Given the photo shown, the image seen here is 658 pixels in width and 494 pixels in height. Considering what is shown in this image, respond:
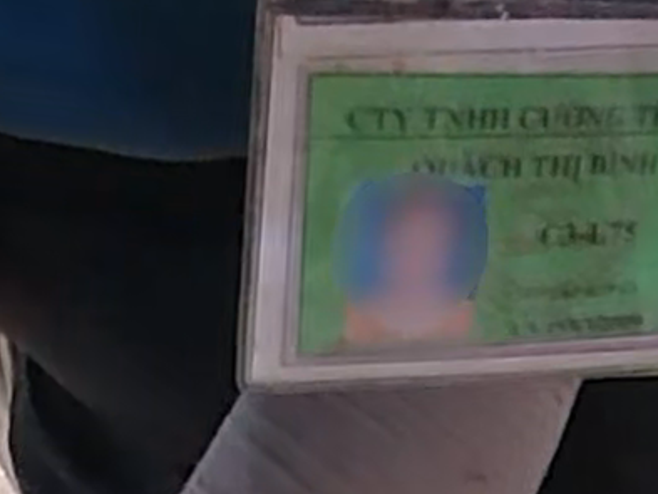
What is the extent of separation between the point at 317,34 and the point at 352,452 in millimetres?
123

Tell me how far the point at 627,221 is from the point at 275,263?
0.211 feet

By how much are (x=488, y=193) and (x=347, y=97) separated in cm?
3.1

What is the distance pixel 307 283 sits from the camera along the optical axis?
0.697 feet

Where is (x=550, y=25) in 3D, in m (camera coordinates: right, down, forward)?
(0.037, -0.037, 0.204)

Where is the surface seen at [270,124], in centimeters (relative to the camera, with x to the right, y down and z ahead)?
(-0.9, -2.0, 20.1)

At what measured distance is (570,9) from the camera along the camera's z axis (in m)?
0.20

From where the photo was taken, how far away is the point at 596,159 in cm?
21.6

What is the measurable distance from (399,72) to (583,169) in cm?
3.9

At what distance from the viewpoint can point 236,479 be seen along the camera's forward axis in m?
0.30

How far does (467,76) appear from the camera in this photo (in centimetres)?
20.6

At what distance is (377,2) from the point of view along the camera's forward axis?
0.20 metres

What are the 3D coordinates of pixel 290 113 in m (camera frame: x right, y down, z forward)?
(-0.006, -0.022, 0.200)

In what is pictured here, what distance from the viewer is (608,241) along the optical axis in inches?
8.72

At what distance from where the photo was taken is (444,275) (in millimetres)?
215

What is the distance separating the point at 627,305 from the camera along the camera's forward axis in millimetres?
228

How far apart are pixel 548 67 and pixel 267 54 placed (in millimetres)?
48
